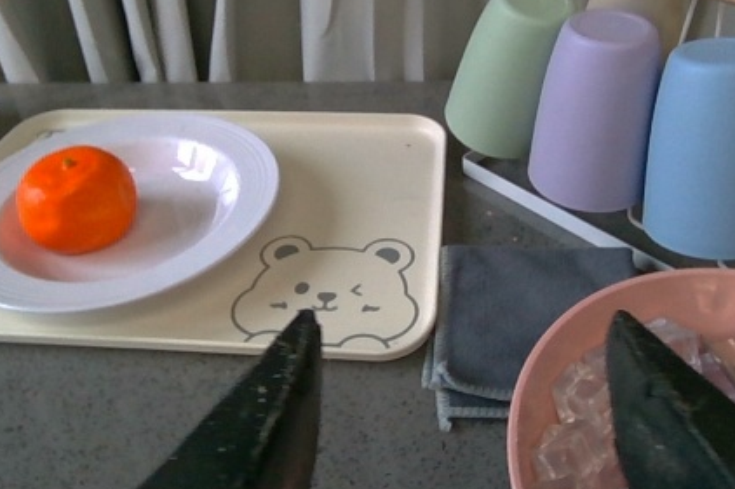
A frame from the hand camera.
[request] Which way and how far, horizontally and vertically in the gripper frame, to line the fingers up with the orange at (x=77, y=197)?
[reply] left 222 mm / down 165 mm
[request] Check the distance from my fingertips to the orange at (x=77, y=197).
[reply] 408 mm
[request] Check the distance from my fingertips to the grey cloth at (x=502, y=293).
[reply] 322 mm
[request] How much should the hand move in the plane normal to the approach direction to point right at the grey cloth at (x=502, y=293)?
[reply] right 48 mm / down 199 mm
